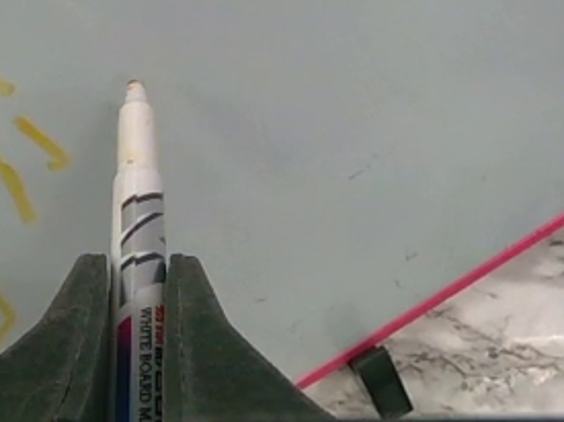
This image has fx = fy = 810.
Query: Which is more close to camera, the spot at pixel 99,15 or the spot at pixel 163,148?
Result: spot at pixel 99,15
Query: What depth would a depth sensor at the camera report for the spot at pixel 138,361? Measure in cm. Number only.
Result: 11.9
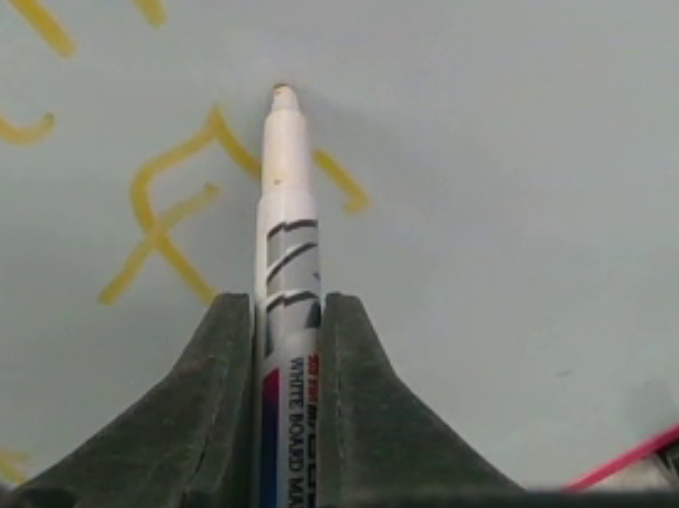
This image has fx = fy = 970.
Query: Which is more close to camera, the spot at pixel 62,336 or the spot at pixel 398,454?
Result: spot at pixel 398,454
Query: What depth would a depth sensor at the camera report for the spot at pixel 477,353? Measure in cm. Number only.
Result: 24.6
